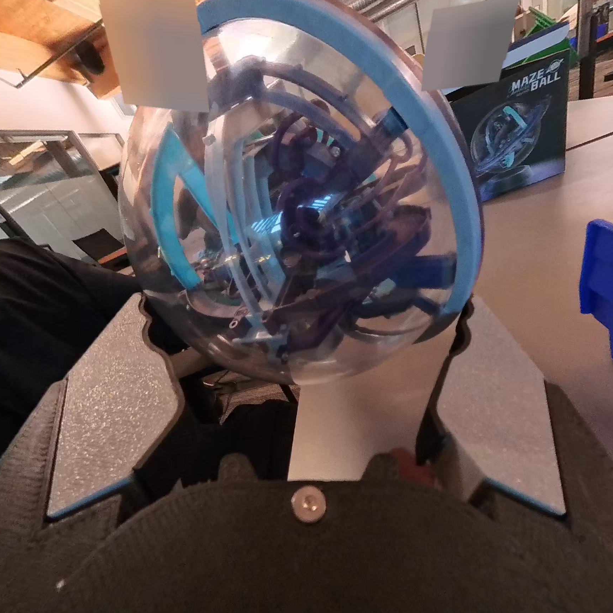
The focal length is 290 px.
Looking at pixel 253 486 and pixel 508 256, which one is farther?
pixel 508 256

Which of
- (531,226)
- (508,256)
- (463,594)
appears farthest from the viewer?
(531,226)

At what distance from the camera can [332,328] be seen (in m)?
0.110

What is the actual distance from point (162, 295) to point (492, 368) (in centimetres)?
12.1

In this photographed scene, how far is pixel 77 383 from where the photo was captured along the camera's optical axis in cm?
7.7

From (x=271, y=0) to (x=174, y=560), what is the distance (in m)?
0.126

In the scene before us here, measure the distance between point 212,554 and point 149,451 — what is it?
27 millimetres

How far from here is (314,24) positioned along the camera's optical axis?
78mm

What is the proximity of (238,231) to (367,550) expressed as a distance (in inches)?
3.60

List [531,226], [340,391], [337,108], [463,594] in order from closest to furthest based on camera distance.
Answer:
[463,594] < [337,108] < [340,391] < [531,226]

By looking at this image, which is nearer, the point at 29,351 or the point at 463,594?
the point at 463,594

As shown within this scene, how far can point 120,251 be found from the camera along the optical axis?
6.925ft

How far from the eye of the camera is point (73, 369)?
0.269 ft

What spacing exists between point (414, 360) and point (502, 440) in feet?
0.656

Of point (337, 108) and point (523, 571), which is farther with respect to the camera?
point (337, 108)

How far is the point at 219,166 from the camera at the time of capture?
0.094 m

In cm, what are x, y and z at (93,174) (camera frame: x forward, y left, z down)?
(441.5, 328.5, -203.6)

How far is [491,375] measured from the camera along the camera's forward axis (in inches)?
3.17

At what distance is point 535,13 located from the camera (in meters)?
0.786

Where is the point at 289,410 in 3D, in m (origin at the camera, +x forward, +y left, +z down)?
(0.512, 0.030, 0.188)

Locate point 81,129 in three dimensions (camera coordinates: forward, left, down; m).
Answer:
(4.200, 3.293, -2.583)

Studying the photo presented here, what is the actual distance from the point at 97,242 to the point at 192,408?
2.548m

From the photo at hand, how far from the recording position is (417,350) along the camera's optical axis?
10.46 inches
